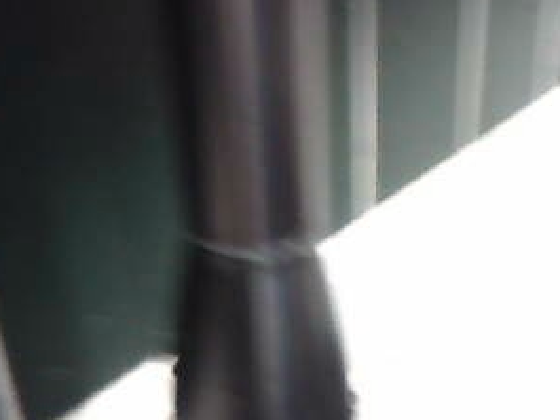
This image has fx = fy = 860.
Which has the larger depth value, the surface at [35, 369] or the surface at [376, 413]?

the surface at [376, 413]

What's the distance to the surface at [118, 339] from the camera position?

~245 mm

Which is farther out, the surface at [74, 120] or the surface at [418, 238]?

the surface at [418, 238]

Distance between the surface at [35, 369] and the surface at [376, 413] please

~134 mm

